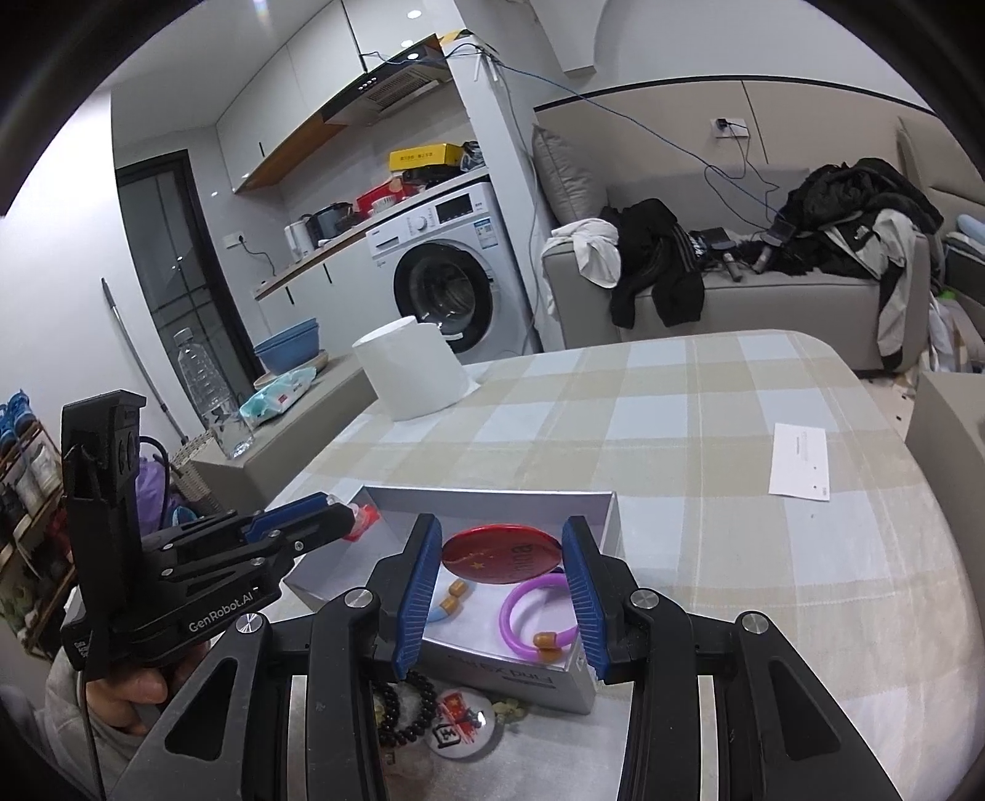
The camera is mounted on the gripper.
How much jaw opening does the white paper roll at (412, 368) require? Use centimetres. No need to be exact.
12 centimetres

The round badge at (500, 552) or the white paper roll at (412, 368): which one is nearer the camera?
the round badge

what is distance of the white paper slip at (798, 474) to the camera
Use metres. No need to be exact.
0.21 metres

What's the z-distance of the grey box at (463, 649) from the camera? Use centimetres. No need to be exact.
13 centimetres

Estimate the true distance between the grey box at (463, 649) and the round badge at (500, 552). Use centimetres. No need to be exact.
5 centimetres

